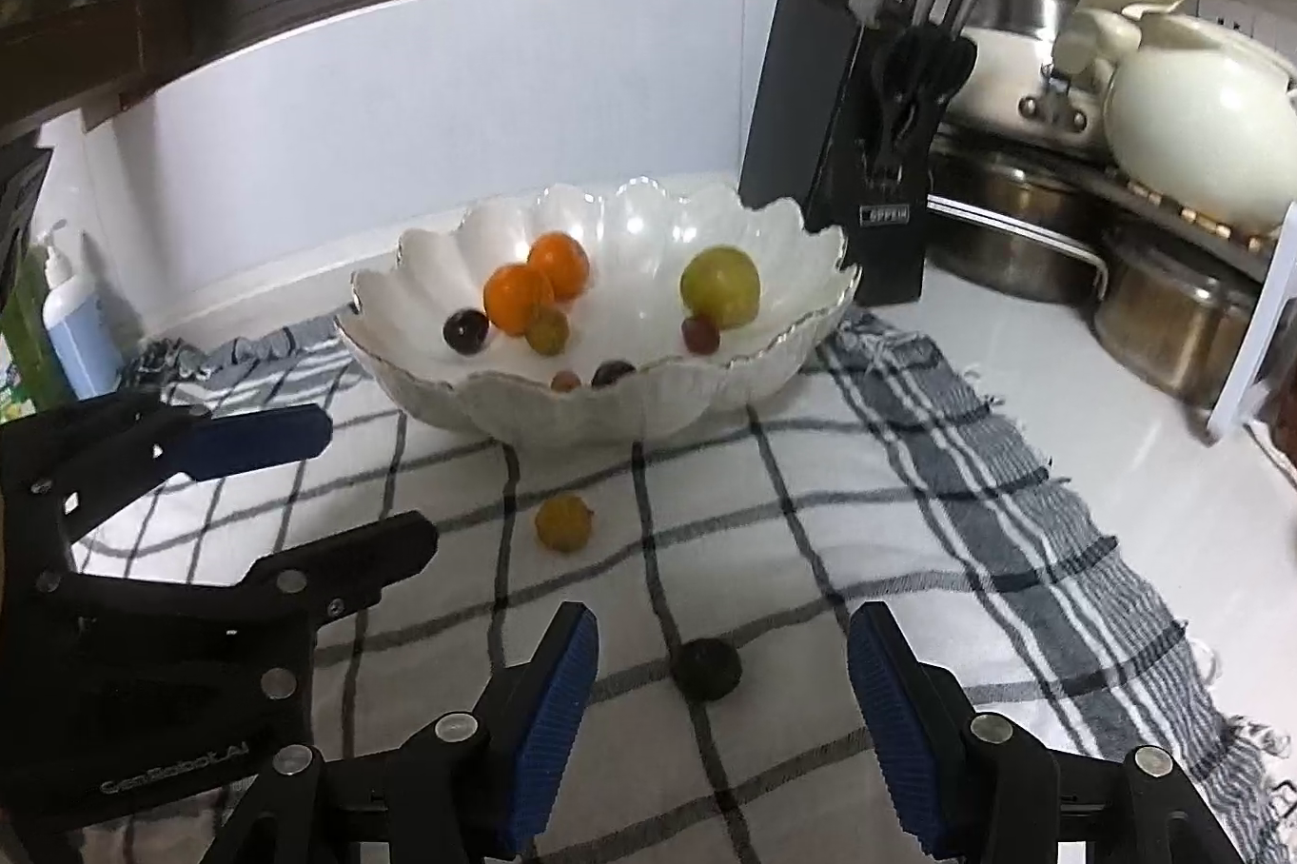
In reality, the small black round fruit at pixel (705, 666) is 2.2cm wide.
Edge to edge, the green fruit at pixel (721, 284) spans 4.7cm.
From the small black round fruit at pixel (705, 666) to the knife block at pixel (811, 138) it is 32.0cm.
